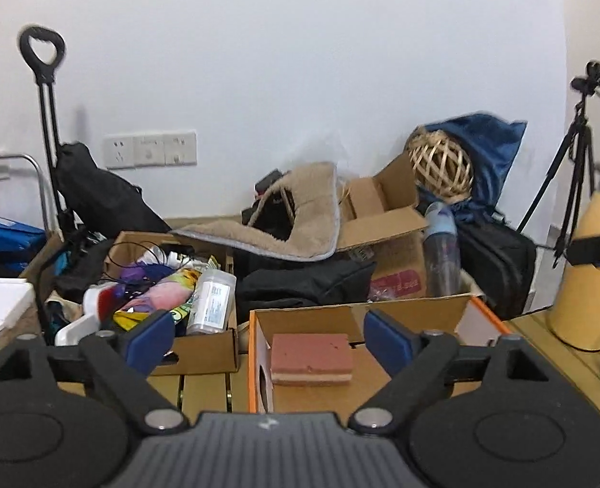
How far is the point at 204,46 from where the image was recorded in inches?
31.04

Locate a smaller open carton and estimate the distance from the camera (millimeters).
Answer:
[200, 351], 407 millimeters

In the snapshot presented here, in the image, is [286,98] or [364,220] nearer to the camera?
[364,220]

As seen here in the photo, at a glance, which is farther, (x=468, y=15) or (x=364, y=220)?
(x=468, y=15)

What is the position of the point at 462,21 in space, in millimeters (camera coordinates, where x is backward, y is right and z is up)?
(-876, 525, 680)

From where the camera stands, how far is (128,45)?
742 mm

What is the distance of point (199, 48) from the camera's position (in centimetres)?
78.8

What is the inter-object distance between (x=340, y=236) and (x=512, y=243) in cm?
47.0

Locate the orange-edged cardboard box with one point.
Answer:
(411, 317)

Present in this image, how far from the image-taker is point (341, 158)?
917 millimetres

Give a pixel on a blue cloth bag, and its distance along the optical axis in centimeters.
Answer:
(493, 151), 84.5 centimeters

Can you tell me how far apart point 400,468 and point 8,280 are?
0.511 m

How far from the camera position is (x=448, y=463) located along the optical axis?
46mm

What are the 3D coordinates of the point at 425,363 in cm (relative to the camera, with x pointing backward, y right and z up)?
(-8.4, 3.2, -3.0)

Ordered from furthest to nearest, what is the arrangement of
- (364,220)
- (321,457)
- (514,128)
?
(514,128) > (364,220) > (321,457)

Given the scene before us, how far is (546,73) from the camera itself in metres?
0.991

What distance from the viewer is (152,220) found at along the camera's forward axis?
731 millimetres

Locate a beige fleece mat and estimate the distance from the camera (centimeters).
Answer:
[296,233], 63.2 centimeters

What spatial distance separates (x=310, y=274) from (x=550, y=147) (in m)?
1.199

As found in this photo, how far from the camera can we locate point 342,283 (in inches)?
20.34

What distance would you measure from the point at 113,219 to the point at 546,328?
863 millimetres
